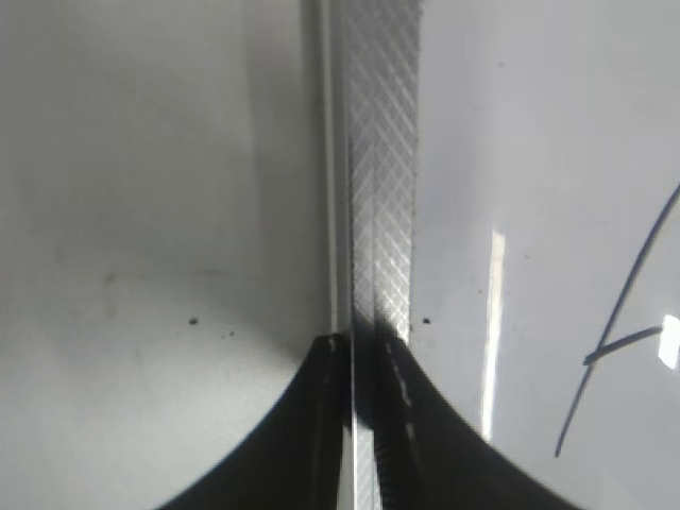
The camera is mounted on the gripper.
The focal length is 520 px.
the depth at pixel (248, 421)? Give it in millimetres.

Roughly 117 millimetres.

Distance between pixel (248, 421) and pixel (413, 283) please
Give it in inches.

It's about 1.9 inches.

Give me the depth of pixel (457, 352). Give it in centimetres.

Around 12.6 centimetres.

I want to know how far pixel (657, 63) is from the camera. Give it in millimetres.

Estimated at 117 millimetres.

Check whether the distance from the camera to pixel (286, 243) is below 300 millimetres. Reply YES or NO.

YES

